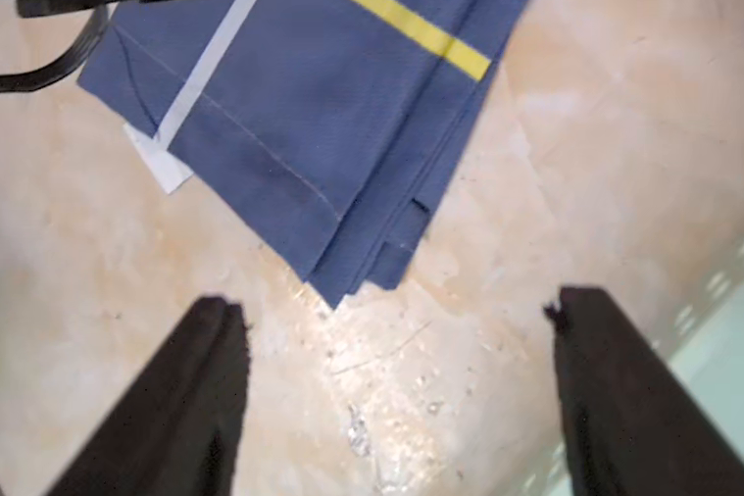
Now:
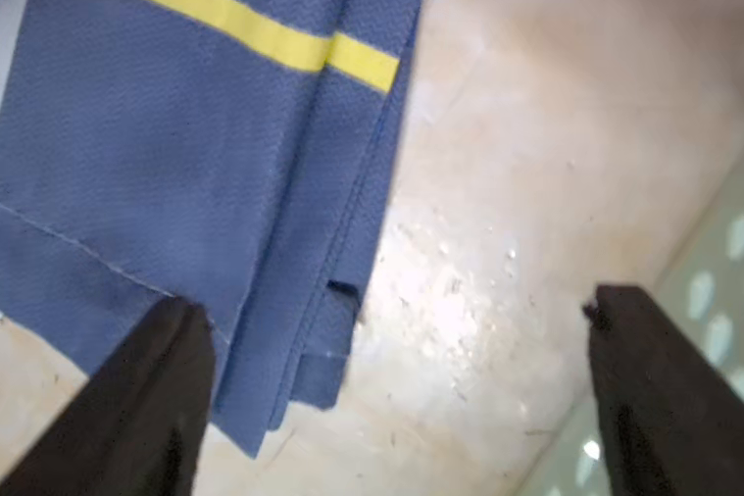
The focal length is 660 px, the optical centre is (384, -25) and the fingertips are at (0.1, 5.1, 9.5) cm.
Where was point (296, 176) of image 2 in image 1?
[408, 121]
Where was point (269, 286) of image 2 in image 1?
[374, 189]
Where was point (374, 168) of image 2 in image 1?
[459, 128]
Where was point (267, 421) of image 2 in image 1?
[348, 286]
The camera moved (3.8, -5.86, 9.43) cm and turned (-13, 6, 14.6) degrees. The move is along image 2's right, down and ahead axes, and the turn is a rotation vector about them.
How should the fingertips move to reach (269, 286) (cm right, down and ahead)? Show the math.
Match in image 1: (374, 189)
Lens distortion: small
Without the rotation = (374, 189) rotated by (13, -6, -14.6) degrees = (341, 39)
Shift in y = 39 - 286 = -247 px
Pixels from centre = 39 - (-25) = 64 px
Depth = (focal length * move down - pixels from centre * move ahead) / shift = (660 * (-5.86) - 64 * 9.43) / (-247) = (-3867.6 - 603.52) / (-247) = -4471.12 / (-247) = 18.1 cm
Right of the camera ~ -3.2 cm
Down from the camera ~ 8.0 cm
Offset = (right, down, depth) - fingertips = (-3.2, 8.0, 18.1) - (0.1, 5.1, 9.5) = (-3.3, 2.9, 8.6) cm
Between the fingers? no
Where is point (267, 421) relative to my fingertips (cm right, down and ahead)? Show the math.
Match in image 1: (348, 286)
Lens distortion: small
Without the rotation = (348, 286) rotated by (13, -6, -14.6) degrees = (340, 128)
Shift in y = 128 - 421 = -293 px
Pixels from centre = 128 - (-25) = 153 px
Depth = (focal length * move down - pixels from centre * move ahead) / shift = (660 * (-5.86) - 153 * 9.43) / (-293) = (-3867.6 - 1442.79) / (-293) = -5310.39 / (-293) = 18.1 cm
Right of the camera ~ -3.2 cm
Down from the camera ~ 11.4 cm
Offset = (right, down, depth) - fingertips = (-3.2, 11.4, 18.1) - (0.1, 5.1, 9.5) = (-3.3, 6.3, 8.6) cm
Between the fingers? no
